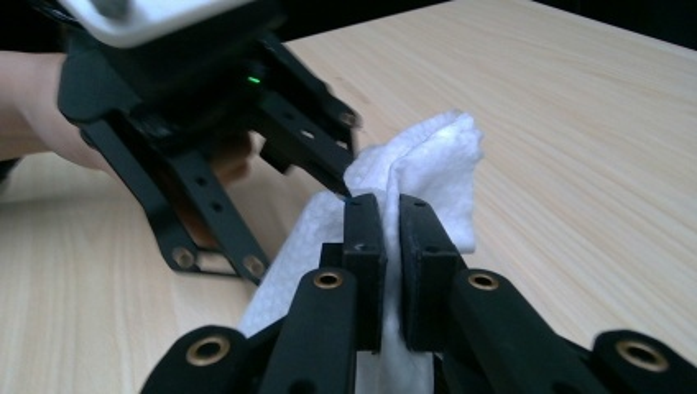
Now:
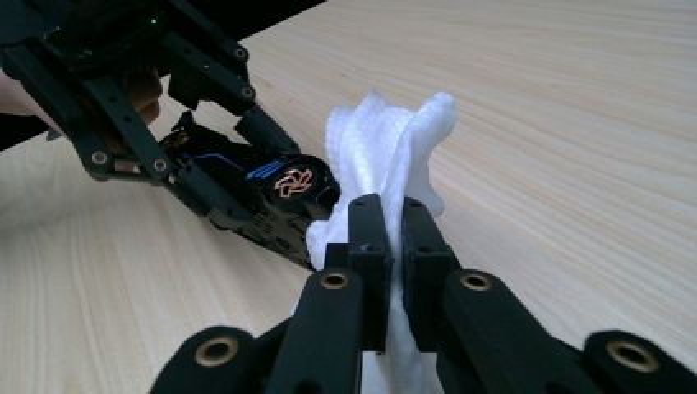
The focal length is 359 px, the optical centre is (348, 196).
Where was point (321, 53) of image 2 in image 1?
[424, 72]
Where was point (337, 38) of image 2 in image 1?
[443, 57]
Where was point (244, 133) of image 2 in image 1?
moved
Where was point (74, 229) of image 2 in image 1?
[119, 241]
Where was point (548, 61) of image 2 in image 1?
out of view
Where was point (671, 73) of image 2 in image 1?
out of view
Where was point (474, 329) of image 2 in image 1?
on the gripper
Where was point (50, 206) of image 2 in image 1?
[91, 197]
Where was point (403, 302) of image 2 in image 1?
moved
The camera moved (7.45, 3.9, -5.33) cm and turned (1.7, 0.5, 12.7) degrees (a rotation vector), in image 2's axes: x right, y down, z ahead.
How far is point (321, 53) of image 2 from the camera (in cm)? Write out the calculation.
In image 1: (424, 72)
Lens distortion: small
Corrected for the turn = (424, 72) rotated by (-1.7, -0.5, -12.7) degrees = (392, 71)
Disparity in x = 392 - 321 = 71 px
Pixels from centre = 392 - 348 = 44 px
Depth = (focal length × move right - pixels from centre × move ahead) / disparity = (359 × 7.45 - 44 × (-5.33)) / 71 = (2674.55 - (-234.52)) / 71 = 2909.07 / 71 = 41.0 cm
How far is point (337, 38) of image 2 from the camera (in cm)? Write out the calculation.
In image 1: (443, 57)
Lens distortion: small
Corrected for the turn = (443, 57) rotated by (-1.7, -0.5, -12.7) degrees = (407, 52)
Disparity in x = 407 - 337 = 70 px
Pixels from centre = 407 - 348 = 59 px
Depth = (focal length × move right - pixels from centre × move ahead) / disparity = (359 × 7.45 - 59 × (-5.33)) / 70 = (2674.55 - (-314.47)) / 70 = 2989.02 / 70 = 42.7 cm
